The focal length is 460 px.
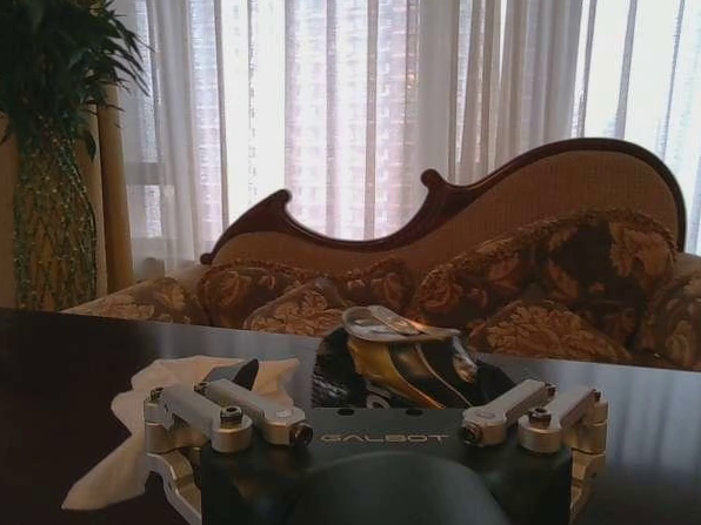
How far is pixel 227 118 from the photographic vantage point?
2337 mm

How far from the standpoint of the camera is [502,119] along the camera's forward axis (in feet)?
6.83

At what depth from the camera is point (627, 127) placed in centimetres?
199.0

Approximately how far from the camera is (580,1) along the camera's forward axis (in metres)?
1.95

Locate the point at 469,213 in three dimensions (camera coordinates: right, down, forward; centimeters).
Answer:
(41.2, -17.0, 158.5)

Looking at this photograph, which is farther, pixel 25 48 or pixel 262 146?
pixel 262 146

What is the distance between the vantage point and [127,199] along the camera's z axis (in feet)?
8.18

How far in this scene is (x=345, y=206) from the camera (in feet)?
7.54

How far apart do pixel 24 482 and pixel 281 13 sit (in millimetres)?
2356

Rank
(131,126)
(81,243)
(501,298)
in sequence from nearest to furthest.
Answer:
1. (501,298)
2. (81,243)
3. (131,126)

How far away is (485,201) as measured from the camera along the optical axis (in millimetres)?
1568

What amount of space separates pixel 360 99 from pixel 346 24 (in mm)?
347

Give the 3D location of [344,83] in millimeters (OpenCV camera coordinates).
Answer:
(-29, -854, 2189)

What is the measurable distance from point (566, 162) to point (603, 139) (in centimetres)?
13.8

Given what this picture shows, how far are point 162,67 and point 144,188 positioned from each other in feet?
2.13

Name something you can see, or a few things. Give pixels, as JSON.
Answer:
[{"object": "crumpled white paper wad", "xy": [181, 383]}]

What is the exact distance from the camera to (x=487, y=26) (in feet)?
6.66
